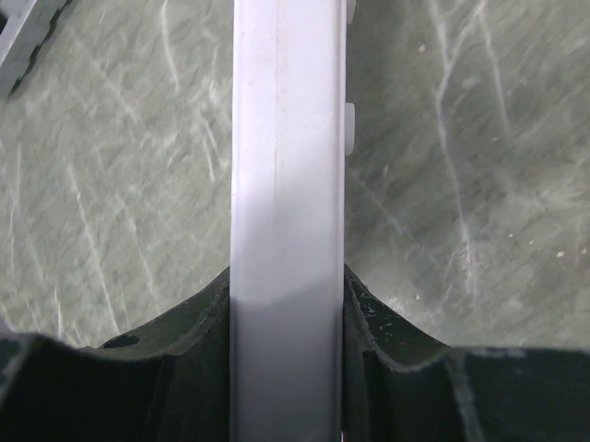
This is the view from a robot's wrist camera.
distance the point at (409, 74) and the strip at (288, 138)
In inches, please. Return JSON. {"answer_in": 5.0}
Let me know the depth of the strip at (288, 138). In inches, please. Return JSON. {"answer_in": 3.9}
Which is at a greater distance from the camera, the point at (409, 74) or the point at (267, 190)? Return JSON. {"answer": "point at (409, 74)"}
Camera distance of the point at (125, 339)? In inches, please. Return JSON. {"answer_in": 3.1}
What distance separates the point at (377, 92) from the camera? In inches, please. Return JSON. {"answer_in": 8.1}
Checking: how far is the point at (498, 333) from my camera right now? In inches, please. Return JSON. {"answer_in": 8.4}
the depth at the point at (74, 261)? In inches, please. Return JSON. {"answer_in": 11.1}
